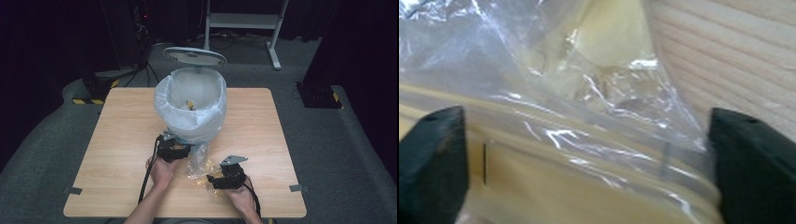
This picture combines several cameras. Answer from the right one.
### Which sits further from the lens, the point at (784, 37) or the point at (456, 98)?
The point at (784, 37).

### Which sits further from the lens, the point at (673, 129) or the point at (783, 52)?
The point at (783, 52).

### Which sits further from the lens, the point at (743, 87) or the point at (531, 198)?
The point at (743, 87).

